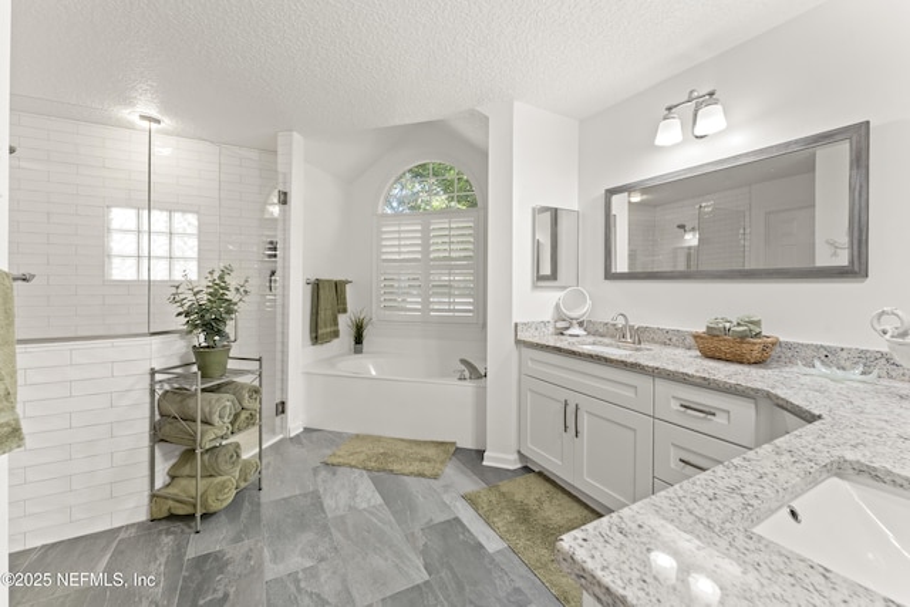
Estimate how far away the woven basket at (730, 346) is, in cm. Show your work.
Edge pixels: (693, 340), (778, 344)
True span ≈ 37.4 cm
Span in the image = √((778 - 693)² + (344 - 340)²) = 85 px
Focal length ≈ 370 px
Depth = focal length · true span / span in the image = 370 · 37.4 / 85 = 162.8 cm
